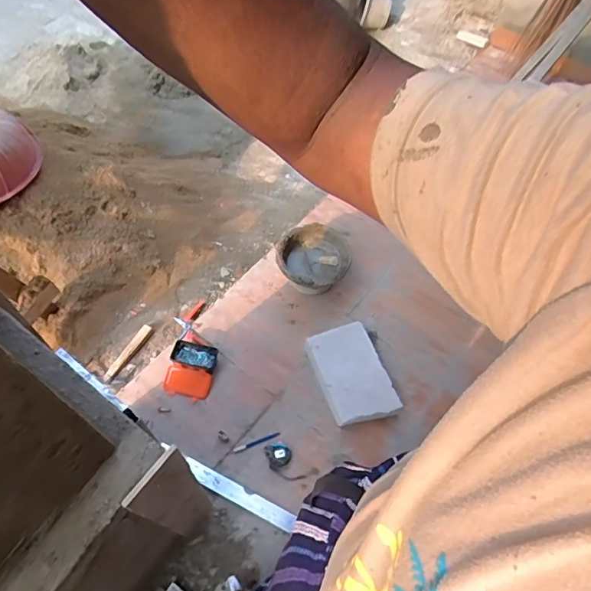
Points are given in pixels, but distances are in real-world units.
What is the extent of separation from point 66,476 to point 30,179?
4.111 ft

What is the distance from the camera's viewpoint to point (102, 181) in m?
1.68

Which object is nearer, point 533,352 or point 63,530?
point 533,352

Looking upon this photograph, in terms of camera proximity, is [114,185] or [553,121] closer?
[553,121]

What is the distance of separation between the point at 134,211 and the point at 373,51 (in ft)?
5.21

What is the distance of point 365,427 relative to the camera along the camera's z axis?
1.47 m

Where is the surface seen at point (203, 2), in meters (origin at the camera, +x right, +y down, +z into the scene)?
(-0.042, -0.134, 0.218)

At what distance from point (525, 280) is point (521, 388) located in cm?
5.2

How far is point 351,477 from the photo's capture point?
578 mm

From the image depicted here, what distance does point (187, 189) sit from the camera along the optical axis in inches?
75.56

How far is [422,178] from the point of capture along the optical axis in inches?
9.86

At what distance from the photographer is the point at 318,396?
151.0 cm

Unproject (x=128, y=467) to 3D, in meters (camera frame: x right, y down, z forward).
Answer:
(-0.232, 0.240, 0.667)

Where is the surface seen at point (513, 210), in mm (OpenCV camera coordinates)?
(101, -40, 221)

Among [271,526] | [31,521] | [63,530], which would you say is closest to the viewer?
[31,521]

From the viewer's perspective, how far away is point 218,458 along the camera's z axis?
1.41 metres

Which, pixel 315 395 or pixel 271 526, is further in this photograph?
pixel 315 395

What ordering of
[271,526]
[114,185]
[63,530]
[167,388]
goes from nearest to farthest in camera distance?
[63,530], [271,526], [167,388], [114,185]

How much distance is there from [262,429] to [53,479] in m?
0.94

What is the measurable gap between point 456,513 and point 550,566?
61 mm

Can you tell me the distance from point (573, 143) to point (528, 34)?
2500 mm

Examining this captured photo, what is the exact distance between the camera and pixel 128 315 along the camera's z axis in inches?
64.66

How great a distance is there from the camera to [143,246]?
5.614 feet
